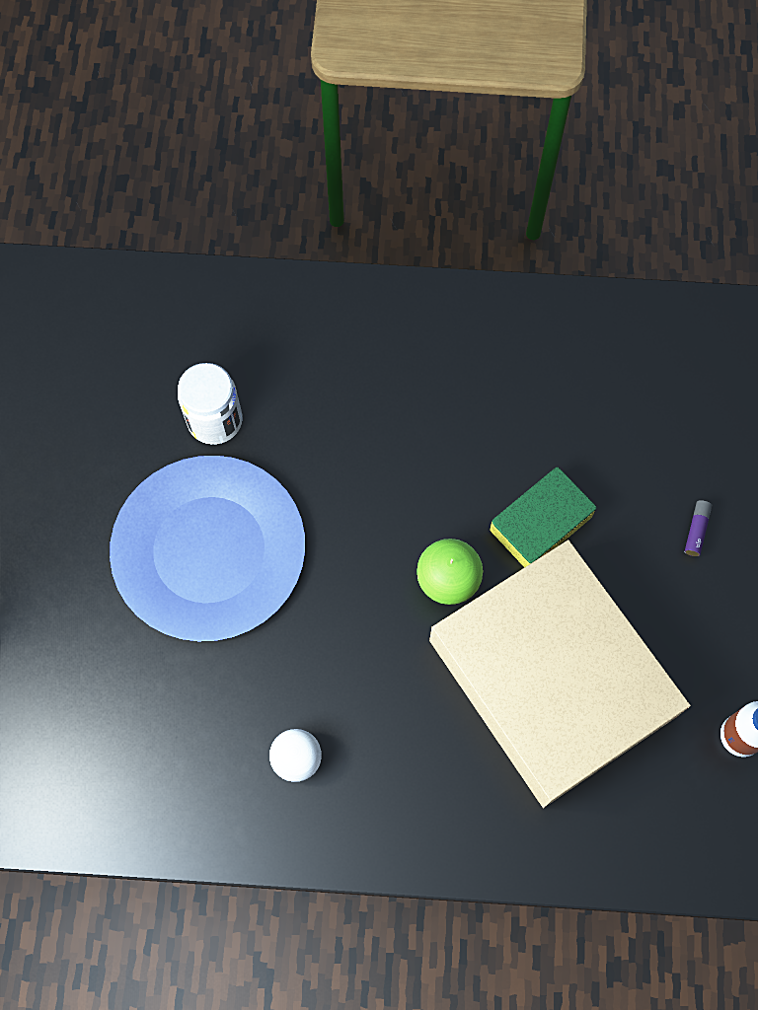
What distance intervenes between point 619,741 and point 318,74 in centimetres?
122.0

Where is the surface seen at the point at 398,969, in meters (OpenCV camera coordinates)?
(0.030, 0.732, 2.014)

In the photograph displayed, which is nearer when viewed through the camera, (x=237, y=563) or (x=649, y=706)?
(x=649, y=706)

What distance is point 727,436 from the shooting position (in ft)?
5.103

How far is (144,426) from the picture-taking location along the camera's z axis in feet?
5.116

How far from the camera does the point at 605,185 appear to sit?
2497 millimetres

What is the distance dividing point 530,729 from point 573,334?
517 millimetres

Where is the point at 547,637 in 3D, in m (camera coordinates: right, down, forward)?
(0.185, 0.146, 1.402)

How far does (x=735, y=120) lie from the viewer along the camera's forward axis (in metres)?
2.548

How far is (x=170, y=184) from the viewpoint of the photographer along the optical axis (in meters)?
2.497

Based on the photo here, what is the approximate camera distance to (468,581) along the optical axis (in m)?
1.431

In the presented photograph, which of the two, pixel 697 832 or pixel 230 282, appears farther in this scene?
pixel 230 282

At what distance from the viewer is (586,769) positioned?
1.354 m

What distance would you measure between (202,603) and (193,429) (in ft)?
0.681

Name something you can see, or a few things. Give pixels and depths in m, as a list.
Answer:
- jar (209,403): 1.463 m
- plate (207,548): 1.503 m

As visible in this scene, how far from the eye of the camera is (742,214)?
8.123ft

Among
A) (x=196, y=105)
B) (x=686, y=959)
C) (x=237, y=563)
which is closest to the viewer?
(x=237, y=563)

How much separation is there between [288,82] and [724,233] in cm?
91.9
